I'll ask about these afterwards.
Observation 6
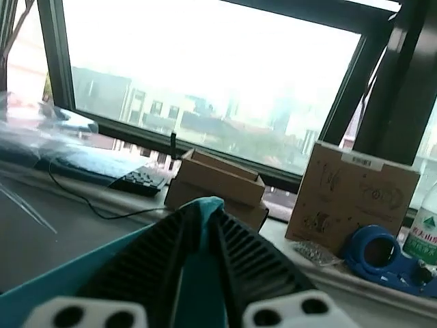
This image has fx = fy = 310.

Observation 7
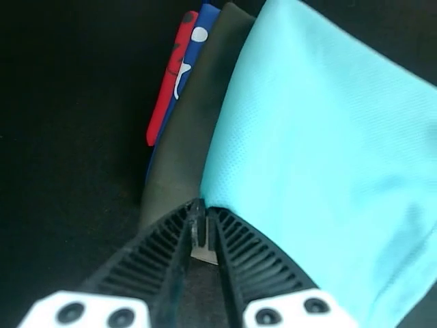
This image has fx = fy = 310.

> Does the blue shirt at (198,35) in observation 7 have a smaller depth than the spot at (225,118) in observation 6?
yes
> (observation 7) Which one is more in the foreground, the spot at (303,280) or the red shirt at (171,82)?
the spot at (303,280)
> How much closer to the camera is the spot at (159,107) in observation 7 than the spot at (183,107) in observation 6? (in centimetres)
70.4 cm
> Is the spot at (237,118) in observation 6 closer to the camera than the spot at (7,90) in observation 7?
no
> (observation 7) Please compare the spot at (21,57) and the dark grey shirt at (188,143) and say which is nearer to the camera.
the dark grey shirt at (188,143)
